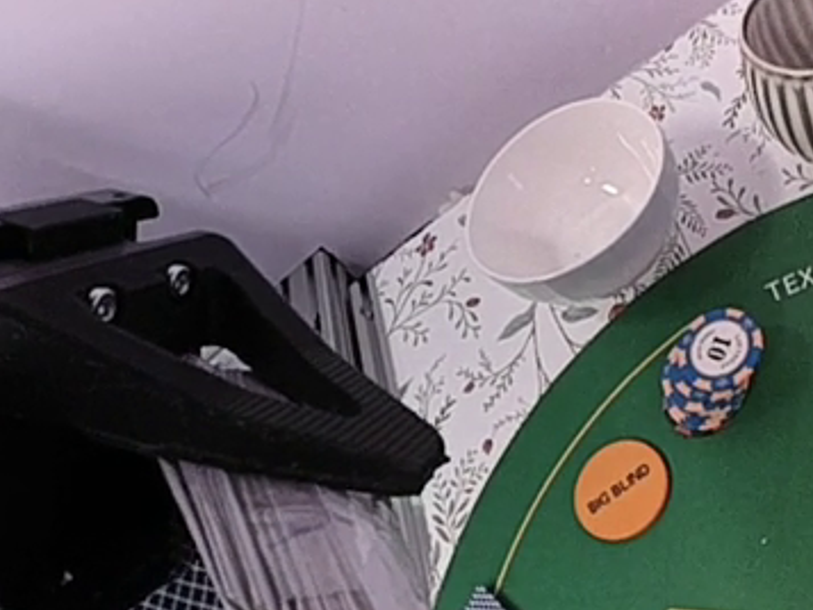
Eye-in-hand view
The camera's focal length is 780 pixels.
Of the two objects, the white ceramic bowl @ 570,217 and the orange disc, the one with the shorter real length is the orange disc.
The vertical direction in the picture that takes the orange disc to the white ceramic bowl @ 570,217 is up.
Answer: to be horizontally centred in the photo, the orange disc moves left.
